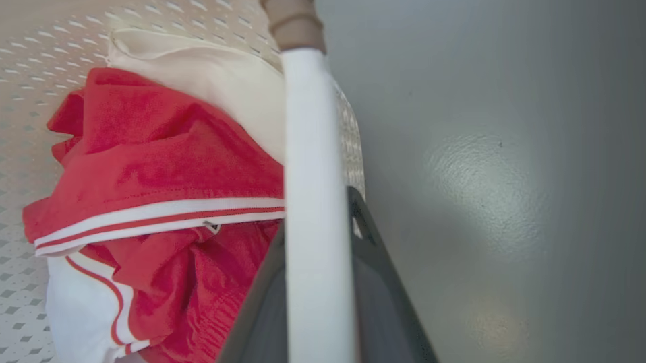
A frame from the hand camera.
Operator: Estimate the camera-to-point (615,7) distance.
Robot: 17.6cm
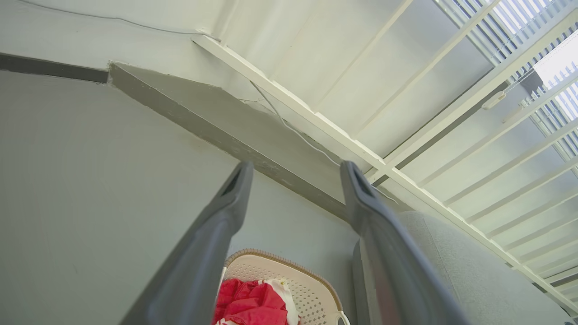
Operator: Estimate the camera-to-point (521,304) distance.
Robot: 47.8cm
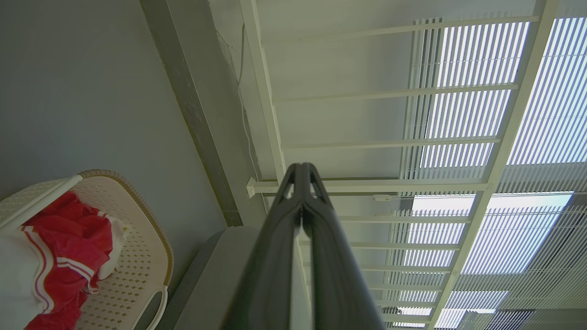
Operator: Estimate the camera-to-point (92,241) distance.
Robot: 35.6cm
